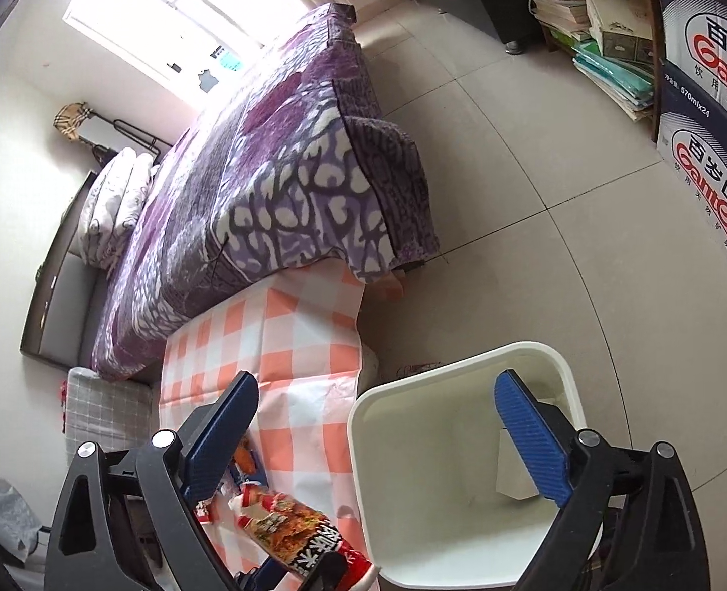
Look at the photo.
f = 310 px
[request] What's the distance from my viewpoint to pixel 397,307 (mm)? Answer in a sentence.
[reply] Seen from the camera, pixel 397,307 lies at a depth of 639 mm.
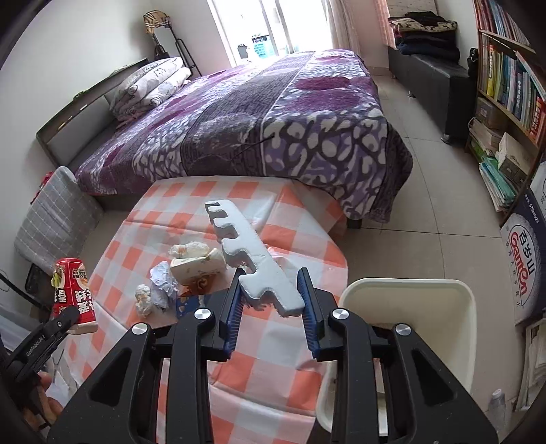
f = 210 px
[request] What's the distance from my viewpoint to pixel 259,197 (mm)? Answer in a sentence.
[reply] Seen from the camera, pixel 259,197 lies at a depth of 427 mm.
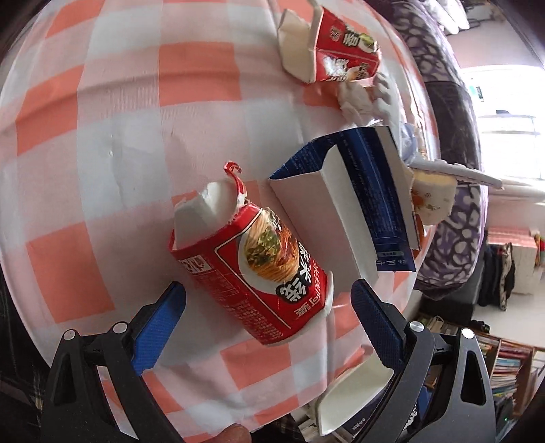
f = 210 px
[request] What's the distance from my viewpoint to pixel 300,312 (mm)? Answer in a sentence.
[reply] Seen from the camera, pixel 300,312 lies at a depth of 100 mm.
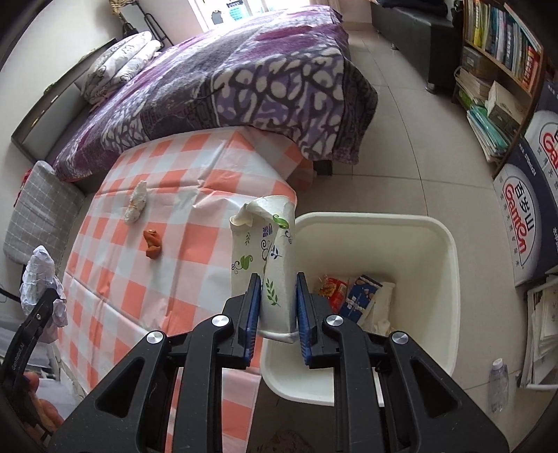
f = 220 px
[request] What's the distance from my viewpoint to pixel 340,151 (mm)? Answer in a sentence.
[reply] Seen from the camera, pixel 340,151 lies at a depth of 431 mm.
